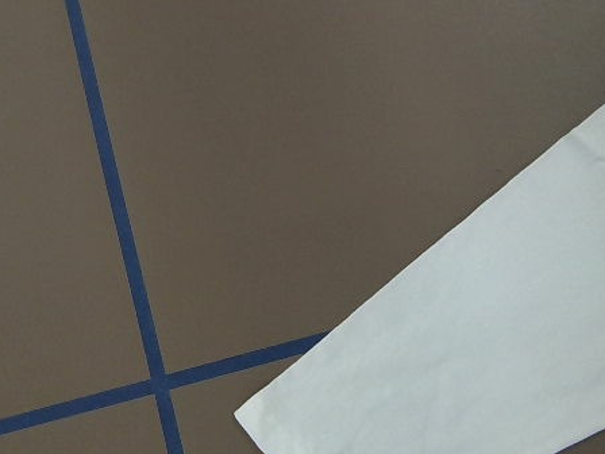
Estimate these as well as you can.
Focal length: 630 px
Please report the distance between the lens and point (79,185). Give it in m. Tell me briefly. The depth is 0.433 metres.
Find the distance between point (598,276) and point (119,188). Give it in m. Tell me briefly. Around 0.328 metres, point to point.
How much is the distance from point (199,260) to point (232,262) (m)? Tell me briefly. 0.023 metres or so.
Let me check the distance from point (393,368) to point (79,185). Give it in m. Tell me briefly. Just about 0.248 metres.
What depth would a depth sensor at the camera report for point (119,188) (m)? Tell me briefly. Estimated at 0.433 metres.
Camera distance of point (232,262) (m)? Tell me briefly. About 0.423 metres from the camera.
